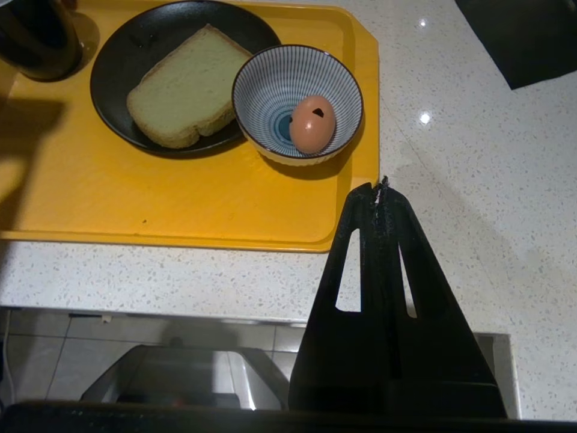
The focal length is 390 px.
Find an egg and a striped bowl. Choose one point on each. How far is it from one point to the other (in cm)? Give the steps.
Egg: pixel (313, 118), depth ≈ 34.2 cm
Striped bowl: pixel (291, 73), depth ≈ 36.6 cm
Difference in the image plane ≈ 5.3 cm
Depth difference = 36.6 - 34.2 = 2.4 cm
Distance = sqrt(difference in the image plane^2 + depth difference^2) = sqrt(5.3^2 + 2.4^2) = 5.8 cm
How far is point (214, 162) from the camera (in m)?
0.392
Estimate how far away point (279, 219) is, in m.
0.375
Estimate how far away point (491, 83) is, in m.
0.452
